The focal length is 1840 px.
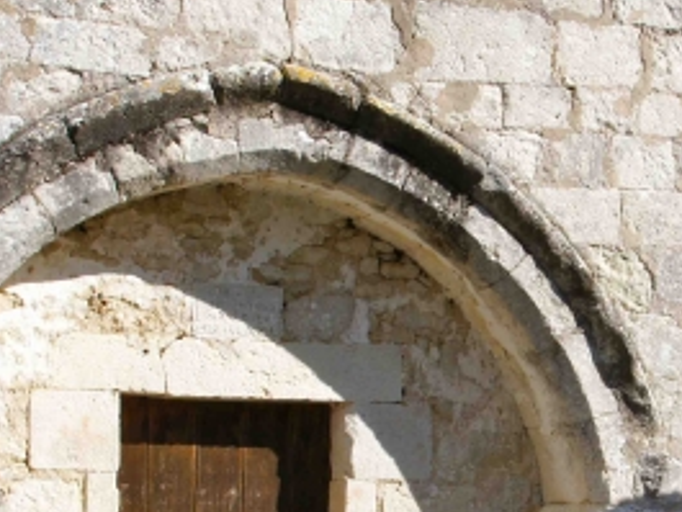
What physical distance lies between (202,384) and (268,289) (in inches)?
15.6

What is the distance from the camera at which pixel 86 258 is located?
19.7 feet

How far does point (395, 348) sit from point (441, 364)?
176mm

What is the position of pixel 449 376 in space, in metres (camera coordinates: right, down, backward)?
(0.37, 0.42, -6.37)

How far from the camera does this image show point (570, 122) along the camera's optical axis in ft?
20.8

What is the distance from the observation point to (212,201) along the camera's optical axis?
616 centimetres

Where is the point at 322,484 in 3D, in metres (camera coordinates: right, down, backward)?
(-0.06, 0.78, -6.31)

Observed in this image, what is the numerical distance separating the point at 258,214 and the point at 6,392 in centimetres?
102

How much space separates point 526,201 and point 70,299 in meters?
1.52

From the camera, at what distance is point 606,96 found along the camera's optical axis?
20.9 ft

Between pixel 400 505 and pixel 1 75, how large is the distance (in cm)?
190

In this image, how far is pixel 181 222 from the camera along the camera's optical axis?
613cm

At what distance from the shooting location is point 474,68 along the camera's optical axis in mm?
6237

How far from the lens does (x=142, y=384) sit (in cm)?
599

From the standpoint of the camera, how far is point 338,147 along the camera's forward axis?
602 cm

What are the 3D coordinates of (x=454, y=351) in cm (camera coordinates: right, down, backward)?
(39, 33, -639)

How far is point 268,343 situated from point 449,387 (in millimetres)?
662

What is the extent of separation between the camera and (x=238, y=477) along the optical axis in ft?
20.5
